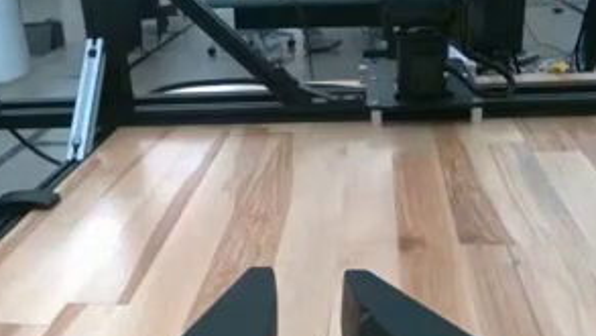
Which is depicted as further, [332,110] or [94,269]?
[332,110]

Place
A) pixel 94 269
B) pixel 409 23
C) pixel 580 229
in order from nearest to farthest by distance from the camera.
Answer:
pixel 94 269 → pixel 580 229 → pixel 409 23

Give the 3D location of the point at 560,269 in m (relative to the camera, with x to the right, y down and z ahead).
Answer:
(0.166, 0.065, 0.431)

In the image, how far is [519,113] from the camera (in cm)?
71.1

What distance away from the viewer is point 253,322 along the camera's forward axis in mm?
82

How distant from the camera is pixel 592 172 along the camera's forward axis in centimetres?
57.5

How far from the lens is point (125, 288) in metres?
0.397

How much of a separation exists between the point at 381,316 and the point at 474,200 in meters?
0.450

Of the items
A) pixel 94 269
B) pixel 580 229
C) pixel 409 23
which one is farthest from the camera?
pixel 409 23

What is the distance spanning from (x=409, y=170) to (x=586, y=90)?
29.4 cm

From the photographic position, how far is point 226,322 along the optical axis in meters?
0.082

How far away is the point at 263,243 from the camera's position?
1.476 feet

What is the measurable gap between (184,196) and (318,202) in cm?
10.5

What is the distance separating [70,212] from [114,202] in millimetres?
35

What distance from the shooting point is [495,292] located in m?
0.407

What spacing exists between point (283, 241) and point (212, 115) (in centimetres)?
27.2

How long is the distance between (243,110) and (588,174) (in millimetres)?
329

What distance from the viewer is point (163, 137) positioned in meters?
0.628

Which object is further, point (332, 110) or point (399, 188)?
point (332, 110)

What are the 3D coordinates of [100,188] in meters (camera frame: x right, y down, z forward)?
(-0.161, 0.017, 0.523)

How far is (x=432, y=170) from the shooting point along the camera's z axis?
568mm

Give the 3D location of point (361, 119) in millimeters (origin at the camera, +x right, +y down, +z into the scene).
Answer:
(64, -51, 695)

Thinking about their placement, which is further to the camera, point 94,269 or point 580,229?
point 580,229
